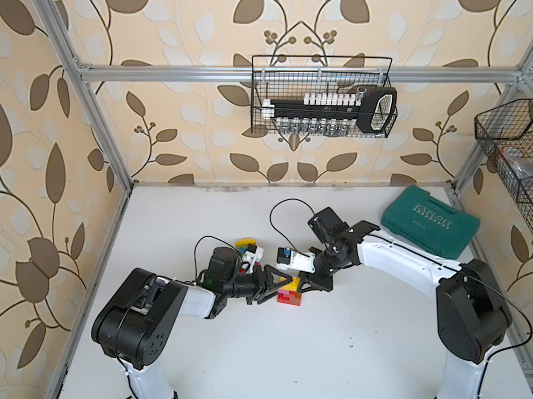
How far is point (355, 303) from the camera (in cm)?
92.5
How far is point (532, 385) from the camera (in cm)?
83.1
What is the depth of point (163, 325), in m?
0.503
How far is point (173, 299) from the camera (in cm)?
52.0
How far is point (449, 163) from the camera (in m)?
1.189
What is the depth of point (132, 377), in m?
0.549
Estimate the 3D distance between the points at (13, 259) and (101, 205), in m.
0.358
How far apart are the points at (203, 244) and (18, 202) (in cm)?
40.5
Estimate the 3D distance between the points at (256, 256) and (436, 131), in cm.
70.0
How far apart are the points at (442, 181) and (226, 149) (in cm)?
78.4
